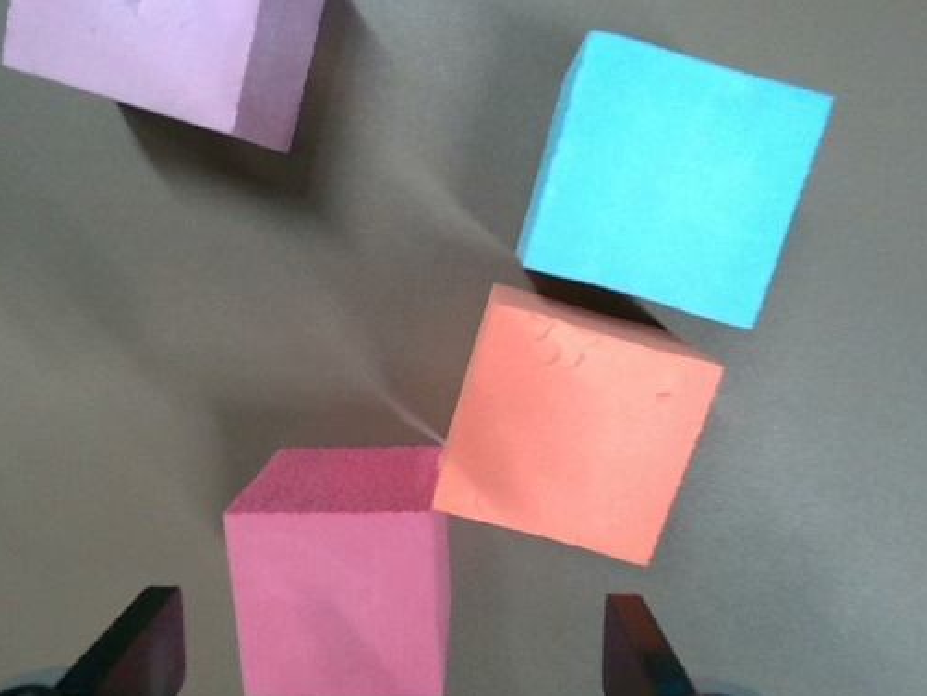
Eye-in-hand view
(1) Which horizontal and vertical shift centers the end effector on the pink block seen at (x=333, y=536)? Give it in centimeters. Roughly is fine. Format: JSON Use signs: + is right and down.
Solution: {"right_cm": -2, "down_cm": -1}
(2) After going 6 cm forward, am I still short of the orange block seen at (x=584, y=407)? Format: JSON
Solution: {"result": false}
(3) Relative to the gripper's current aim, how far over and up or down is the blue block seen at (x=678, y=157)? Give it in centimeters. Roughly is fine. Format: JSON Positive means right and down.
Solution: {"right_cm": 7, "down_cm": -11}
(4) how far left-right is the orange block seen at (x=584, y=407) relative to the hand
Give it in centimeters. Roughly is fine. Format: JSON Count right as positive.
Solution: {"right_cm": 5}
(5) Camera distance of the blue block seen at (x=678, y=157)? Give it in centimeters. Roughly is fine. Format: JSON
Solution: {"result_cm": 17}
